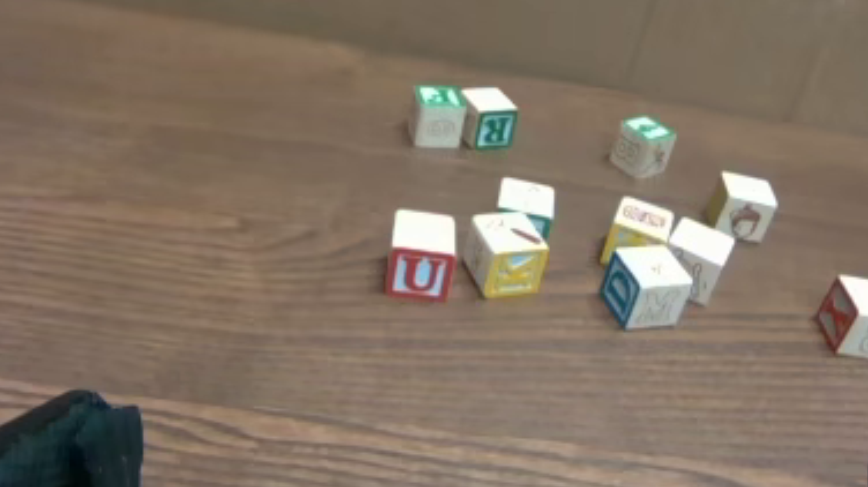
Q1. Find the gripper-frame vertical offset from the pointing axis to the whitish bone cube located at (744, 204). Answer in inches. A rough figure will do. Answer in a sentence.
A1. Move the gripper 6 inches down.

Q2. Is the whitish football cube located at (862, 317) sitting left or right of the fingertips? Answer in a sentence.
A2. That's right.

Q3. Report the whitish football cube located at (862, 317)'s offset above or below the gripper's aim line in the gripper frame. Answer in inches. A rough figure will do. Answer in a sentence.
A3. Go 6 inches down.

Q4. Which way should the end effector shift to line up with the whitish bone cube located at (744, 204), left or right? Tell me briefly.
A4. Right, I think.

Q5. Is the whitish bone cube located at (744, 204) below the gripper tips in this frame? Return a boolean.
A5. False.

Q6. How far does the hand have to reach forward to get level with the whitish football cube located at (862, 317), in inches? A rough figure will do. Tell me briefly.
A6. 9 inches forward.

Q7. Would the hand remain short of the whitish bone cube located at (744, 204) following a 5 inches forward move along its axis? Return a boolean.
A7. true

